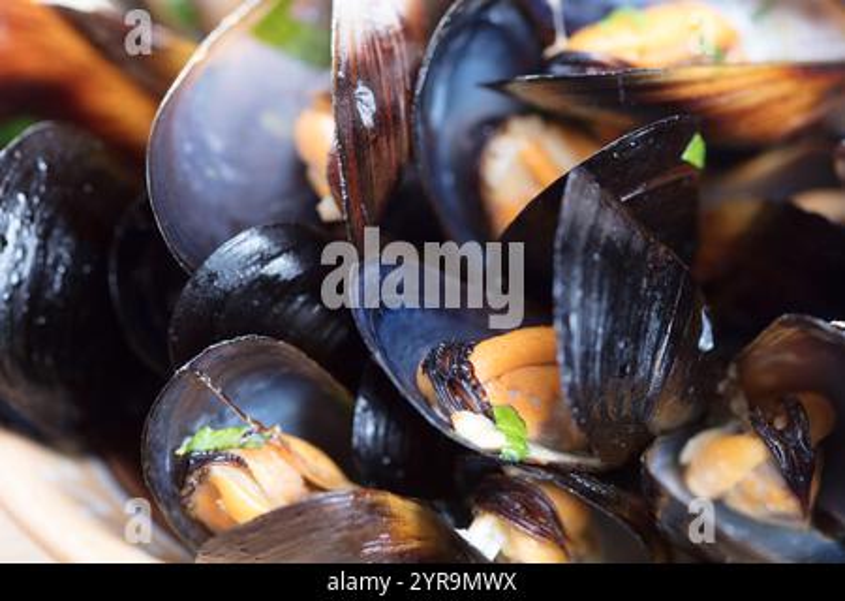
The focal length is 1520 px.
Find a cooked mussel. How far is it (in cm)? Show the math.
Pixel: (571, 363)
Endpoints: (410, 397), (695, 292)
Apparent span = √((695 − 410)² + (397 − 292)²) = 304 px
Real span ≈ 5.2 cm
Distance from the camera = focal length × real span / apparent span = 1520 × 5.2 / 304 = 26.0 cm
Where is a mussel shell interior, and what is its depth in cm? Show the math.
Pixel: (258, 397)
Endpoints: (143, 455), (329, 376)
Apparent span = √((329 − 143)² + (455 − 376)²) = 202 px
Real span ≈ 3.6 cm
Distance from the camera = focal length × real span / apparent span = 1520 × 3.6 / 202 = 27.1 cm
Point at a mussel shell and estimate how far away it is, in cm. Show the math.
Pixel: (626, 323)
Endpoints: (588, 173), (648, 440)
Apparent span = √((648 − 588)² + (440 − 173)²) = 274 px
Real span ≈ 4.5 cm
Distance from the camera = focal length × real span / apparent span = 1520 × 4.5 / 274 = 25.0 cm
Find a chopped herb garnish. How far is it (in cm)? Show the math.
Pixel: (222, 440)
Endpoints: (179, 447), (269, 436)
Apparent span = √((269 − 179)² + (447 − 436)²) = 91 px
Real span ≈ 1.6 cm
Distance from the camera = focal length × real span / apparent span = 1520 × 1.6 / 91 = 26.7 cm
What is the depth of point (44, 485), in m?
0.272
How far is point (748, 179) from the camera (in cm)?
31.0
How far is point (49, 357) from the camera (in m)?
0.290
